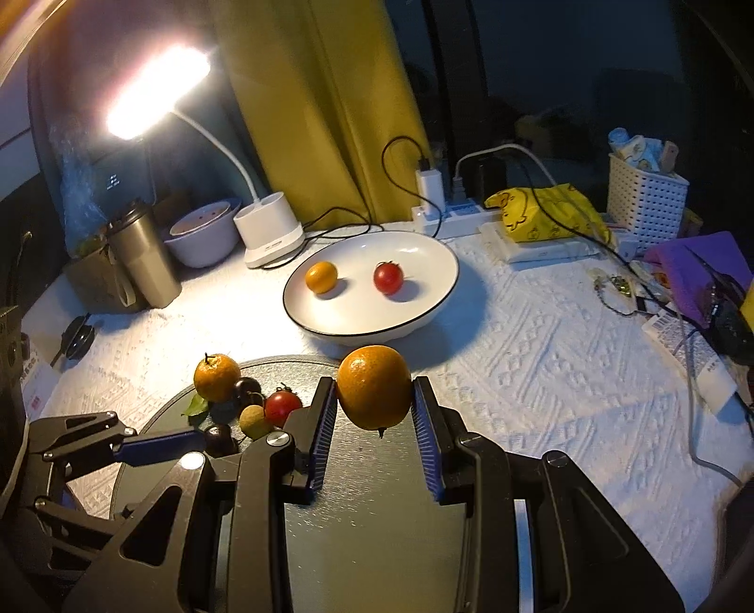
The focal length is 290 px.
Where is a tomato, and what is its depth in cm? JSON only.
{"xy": [389, 277], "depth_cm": 27.8}
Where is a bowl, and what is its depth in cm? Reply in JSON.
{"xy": [203, 238], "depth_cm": 39.0}
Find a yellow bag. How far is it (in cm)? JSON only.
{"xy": [530, 219], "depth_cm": 27.1}
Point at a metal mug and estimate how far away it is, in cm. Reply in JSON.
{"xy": [141, 256], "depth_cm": 31.6}
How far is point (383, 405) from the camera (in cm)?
10.9
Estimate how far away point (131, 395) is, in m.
0.243
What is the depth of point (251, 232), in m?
0.420
